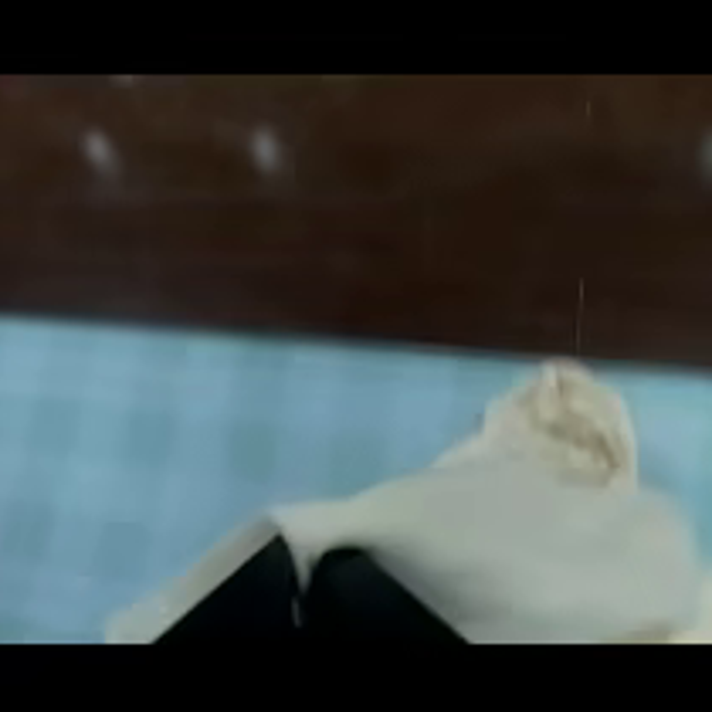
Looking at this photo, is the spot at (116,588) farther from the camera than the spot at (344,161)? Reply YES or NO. NO
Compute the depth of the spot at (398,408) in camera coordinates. 53.2 centimetres
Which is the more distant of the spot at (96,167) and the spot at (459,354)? the spot at (96,167)
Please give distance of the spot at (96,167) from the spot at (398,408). 33.9 centimetres
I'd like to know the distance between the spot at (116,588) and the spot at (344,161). 36.3 centimetres
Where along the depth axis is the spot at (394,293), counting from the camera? 57.1 centimetres
